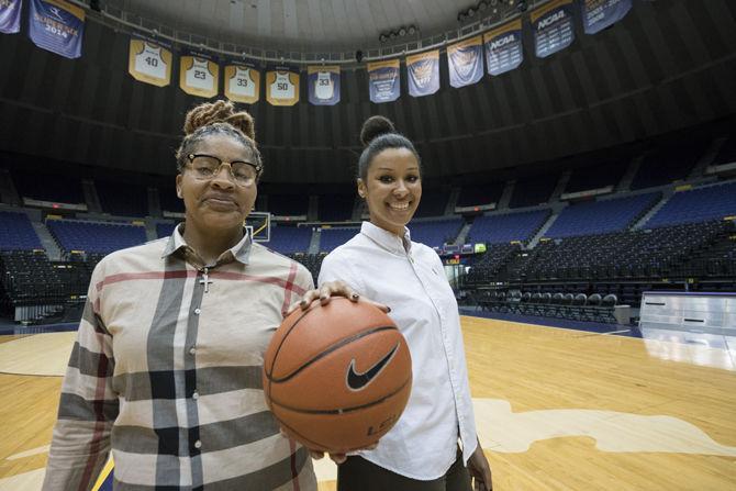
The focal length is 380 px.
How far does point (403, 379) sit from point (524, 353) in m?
5.85

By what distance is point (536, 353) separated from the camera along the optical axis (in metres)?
6.09

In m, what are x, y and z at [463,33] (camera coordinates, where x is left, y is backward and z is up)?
(-4.33, -17.11, 9.66)

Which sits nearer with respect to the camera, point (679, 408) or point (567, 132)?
point (679, 408)

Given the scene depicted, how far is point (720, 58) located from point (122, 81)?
75.3 ft

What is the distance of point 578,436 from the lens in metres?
2.91

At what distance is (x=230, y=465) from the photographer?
3.13ft

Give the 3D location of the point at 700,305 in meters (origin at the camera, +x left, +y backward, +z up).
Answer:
(-6.28, -7.10, -1.14)

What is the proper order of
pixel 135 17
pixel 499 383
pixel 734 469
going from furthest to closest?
1. pixel 135 17
2. pixel 499 383
3. pixel 734 469

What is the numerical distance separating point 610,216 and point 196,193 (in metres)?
18.9

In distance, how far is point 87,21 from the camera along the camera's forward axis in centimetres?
1401

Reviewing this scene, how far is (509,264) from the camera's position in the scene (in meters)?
15.5

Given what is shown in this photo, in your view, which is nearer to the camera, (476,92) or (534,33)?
(534,33)

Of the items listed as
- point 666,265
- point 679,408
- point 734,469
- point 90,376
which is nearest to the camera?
point 90,376

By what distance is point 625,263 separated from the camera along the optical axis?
10.7m

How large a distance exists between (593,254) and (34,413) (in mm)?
13749

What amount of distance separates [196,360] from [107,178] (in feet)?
77.3

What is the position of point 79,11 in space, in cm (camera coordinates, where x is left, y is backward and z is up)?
(913, -1190, 741)

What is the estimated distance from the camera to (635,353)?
225 inches

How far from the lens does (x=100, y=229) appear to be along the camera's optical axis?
1852cm

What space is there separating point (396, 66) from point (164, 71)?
855cm

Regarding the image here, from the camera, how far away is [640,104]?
15289mm

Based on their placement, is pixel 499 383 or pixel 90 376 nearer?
pixel 90 376
